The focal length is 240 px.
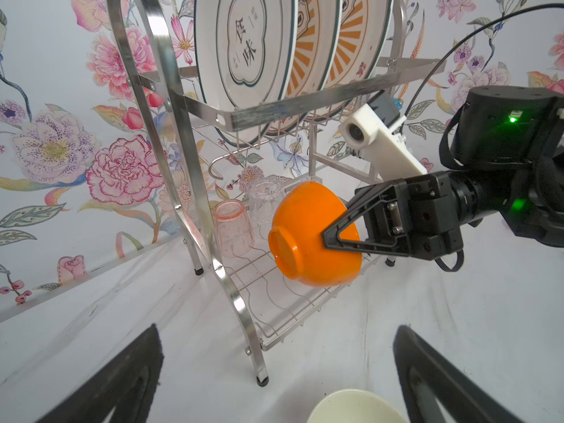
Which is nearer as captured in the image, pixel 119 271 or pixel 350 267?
pixel 350 267

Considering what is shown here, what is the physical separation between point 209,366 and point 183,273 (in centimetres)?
18.9

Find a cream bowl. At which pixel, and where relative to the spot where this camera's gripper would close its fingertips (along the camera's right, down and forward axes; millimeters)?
(356, 408), offset (78, 138, 152)

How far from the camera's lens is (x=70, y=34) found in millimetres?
361

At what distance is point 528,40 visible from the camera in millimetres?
519

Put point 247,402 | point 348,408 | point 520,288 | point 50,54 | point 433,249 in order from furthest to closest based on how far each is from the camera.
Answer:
point 520,288, point 50,54, point 247,402, point 348,408, point 433,249

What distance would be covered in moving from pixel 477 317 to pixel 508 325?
0.04m

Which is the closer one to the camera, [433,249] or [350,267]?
[433,249]

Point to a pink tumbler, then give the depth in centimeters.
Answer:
(234, 228), 41.6 centimeters

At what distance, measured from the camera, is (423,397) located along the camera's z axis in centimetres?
8.2

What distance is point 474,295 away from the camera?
41.9cm

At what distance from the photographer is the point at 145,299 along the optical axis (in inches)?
16.99

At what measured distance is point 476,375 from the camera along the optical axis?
0.33 meters

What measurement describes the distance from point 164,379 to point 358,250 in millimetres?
317

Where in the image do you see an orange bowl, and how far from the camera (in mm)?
(305, 234), 227 mm

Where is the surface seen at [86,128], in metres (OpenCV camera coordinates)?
(-0.354, -0.141, 0.421)

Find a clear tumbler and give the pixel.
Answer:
(267, 204)

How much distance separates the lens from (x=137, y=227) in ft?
1.78

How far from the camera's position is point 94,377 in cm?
6.9

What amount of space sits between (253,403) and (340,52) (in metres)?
0.42

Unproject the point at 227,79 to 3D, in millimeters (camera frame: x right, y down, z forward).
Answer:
(-68, -153, 290)
